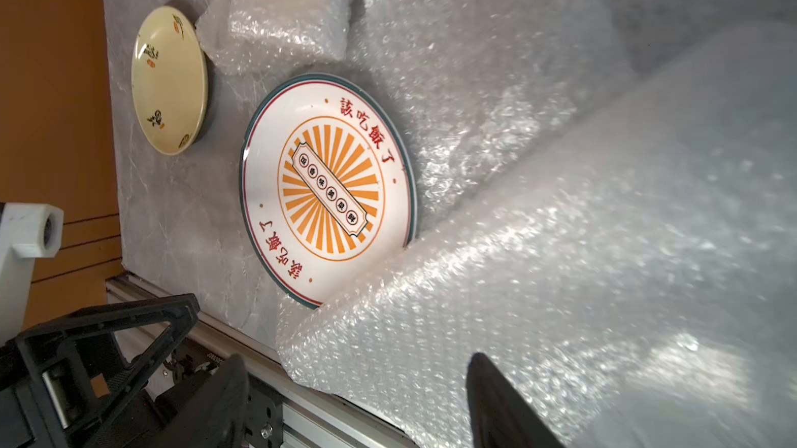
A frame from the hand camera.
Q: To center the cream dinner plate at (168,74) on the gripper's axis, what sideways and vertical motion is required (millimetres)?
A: 232 mm left, then 9 mm up.
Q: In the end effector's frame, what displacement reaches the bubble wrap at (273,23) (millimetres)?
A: 61 mm left, then 72 mm up, then 198 mm forward.
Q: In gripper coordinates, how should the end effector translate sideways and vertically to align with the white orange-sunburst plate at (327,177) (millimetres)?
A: 28 mm left, then 43 mm down.
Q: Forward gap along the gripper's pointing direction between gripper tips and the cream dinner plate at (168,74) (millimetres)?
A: About 360 mm.
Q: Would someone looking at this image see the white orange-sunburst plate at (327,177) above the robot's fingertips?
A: Yes.
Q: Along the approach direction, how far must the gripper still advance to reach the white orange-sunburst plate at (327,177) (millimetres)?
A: About 202 mm.
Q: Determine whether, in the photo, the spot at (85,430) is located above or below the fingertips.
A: Below.
